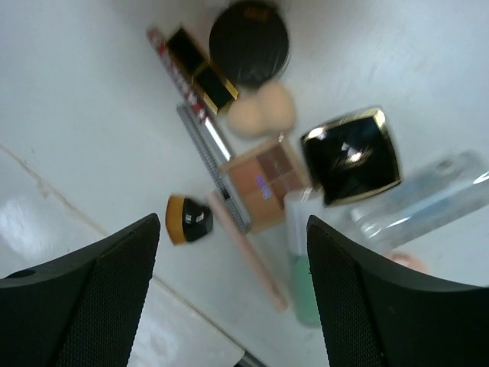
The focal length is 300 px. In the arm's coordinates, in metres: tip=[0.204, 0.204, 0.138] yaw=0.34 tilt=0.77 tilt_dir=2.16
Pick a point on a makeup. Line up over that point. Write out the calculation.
Makeup: pixel (269, 171)
Spot straight below the gripper: (268, 187)
Gap right in the image: about 0.001 m
Gap up in the image: about 0.014 m
Image right, in the arm's axes = (cos(yaw), sin(yaw)) = (cos(0.34), sin(0.34)) = (0.943, 0.333)
Image up, in the arm's axes = (-sin(yaw), cos(yaw)) = (-0.333, 0.943)
Move = gap right * image right + gap up * image up = 0.001 * (0.943, 0.333) + 0.014 * (-0.333, 0.943) = (-0.004, 0.014) m
Goal = tip + move = (0.204, 0.204) + (-0.004, 0.014) = (0.200, 0.218) m
Length of the move = sqrt((-0.004)^2 + 0.014^2) = 0.015 m
Already lined up (within 0.02 m)? 0.015 < 0.02, so yes
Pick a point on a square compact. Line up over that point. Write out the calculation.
Square compact: pixel (348, 151)
Spot straight below the gripper: (268, 187)
Gap right in the image: about 0.064 m
Gap up in the image: about 0.033 m
Image right, in the arm's axes = (cos(yaw), sin(yaw)) = (cos(0.34), sin(0.34)) = (0.943, 0.333)
Image up, in the arm's axes = (-sin(yaw), cos(yaw)) = (-0.333, 0.943)
Move = gap right * image right + gap up * image up = 0.064 * (0.943, 0.333) + 0.033 * (-0.333, 0.943) = (0.049, 0.052) m
Goal = tip + move = (0.204, 0.204) + (0.049, 0.052) = (0.253, 0.256) m
Length of the move = sqrt(0.049^2 + 0.052^2) = 0.071 m
Already lined up (within 0.02 m)? 0.071 >= 0.02, so no
